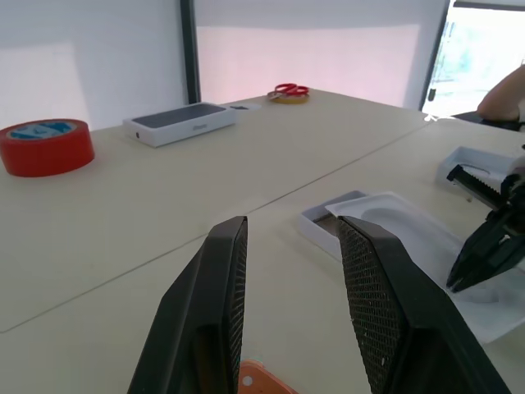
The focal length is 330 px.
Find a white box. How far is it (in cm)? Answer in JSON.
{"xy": [159, 129], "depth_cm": 51.9}
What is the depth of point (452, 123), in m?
0.68
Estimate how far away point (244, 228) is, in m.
0.10
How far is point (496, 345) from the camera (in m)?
0.21
